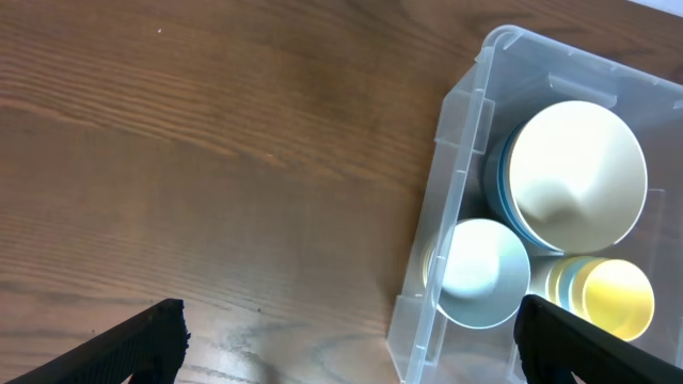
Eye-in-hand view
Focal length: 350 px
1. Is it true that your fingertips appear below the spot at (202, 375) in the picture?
No.
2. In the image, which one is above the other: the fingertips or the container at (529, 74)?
The container at (529, 74).
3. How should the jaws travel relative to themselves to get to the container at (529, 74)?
Right by 8.4 inches, then up by 0.8 inches, then forward by 13.4 inches.
